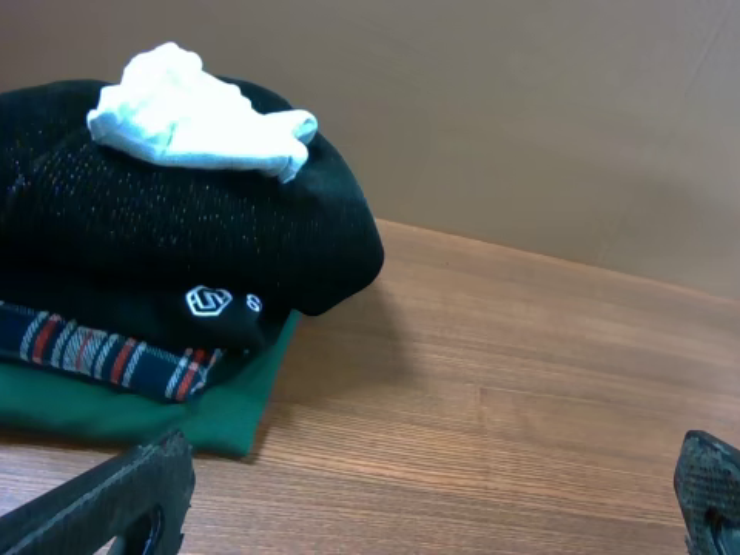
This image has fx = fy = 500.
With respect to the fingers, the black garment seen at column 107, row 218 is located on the left.
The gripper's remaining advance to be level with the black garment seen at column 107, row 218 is 156 mm.
